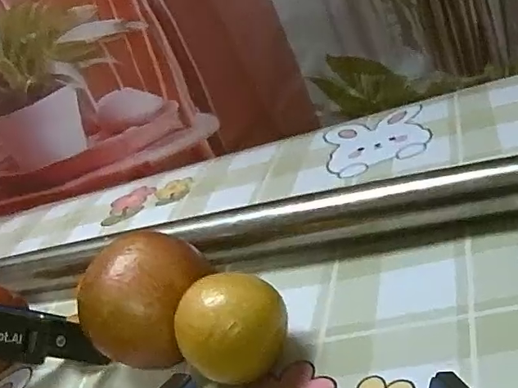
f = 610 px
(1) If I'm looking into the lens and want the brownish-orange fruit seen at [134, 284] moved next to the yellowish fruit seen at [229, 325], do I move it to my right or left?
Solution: left
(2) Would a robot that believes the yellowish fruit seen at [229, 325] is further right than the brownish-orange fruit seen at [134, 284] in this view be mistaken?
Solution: no
